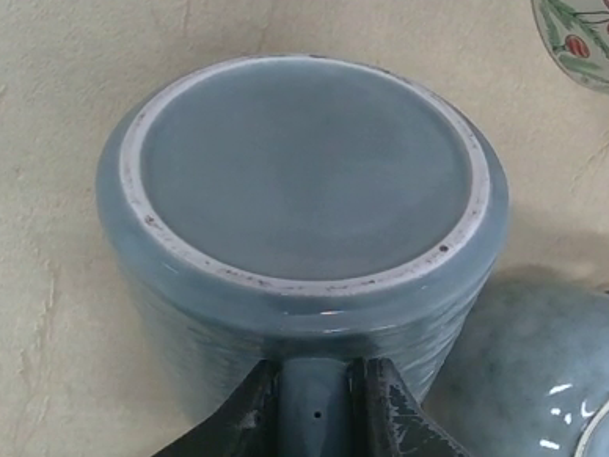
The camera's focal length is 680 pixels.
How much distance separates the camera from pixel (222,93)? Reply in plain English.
Pixel (222,93) has a depth from the camera of 179 millimetres.
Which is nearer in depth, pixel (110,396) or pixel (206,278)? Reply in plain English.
Of pixel (110,396) and pixel (206,278), nearest the camera position is pixel (206,278).
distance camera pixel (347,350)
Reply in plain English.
From the lens, pixel (347,350) is about 142 millimetres away.
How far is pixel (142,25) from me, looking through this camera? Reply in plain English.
From the viewpoint of this photo, pixel (142,25) is 227 millimetres away.
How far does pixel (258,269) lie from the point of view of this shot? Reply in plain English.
From the viewpoint of this photo, pixel (258,269) is 143 millimetres away.
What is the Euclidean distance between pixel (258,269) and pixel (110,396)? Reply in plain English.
As the crow flies, pixel (258,269) to pixel (110,396) is 135 millimetres.
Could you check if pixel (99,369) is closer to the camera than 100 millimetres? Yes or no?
no
